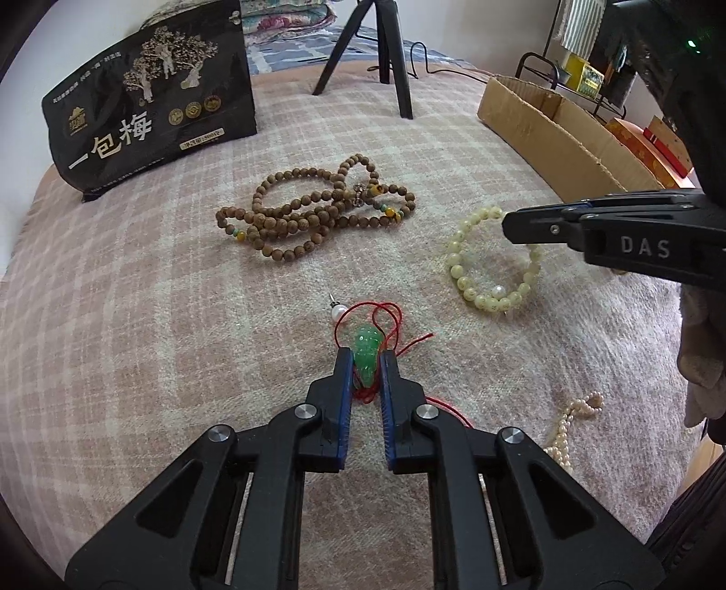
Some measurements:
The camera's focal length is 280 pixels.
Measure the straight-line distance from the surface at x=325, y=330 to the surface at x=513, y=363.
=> 10.1 cm
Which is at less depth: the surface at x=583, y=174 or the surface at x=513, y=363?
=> the surface at x=513, y=363
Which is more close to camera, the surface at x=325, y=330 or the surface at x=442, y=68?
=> the surface at x=325, y=330
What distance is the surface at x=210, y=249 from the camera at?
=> 15.6 cm
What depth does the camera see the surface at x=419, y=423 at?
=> 6.9 cm
